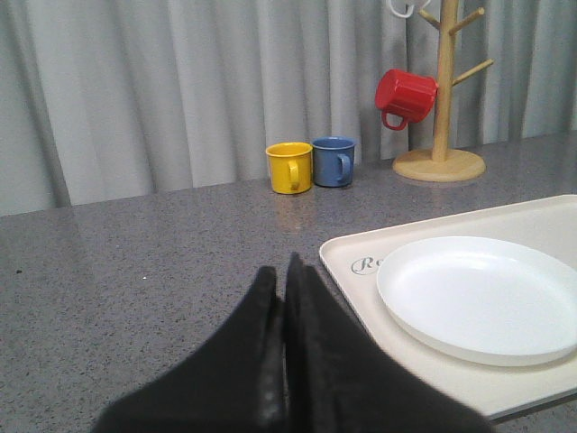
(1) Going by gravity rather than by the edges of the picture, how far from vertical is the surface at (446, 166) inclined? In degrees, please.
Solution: 85°.
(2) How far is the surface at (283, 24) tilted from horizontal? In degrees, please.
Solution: 89°.
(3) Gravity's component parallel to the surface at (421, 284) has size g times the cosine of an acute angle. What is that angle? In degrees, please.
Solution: 89°.
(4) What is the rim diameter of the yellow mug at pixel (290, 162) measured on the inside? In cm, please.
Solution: 6.6cm.
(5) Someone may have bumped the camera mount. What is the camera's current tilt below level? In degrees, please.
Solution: 24°.
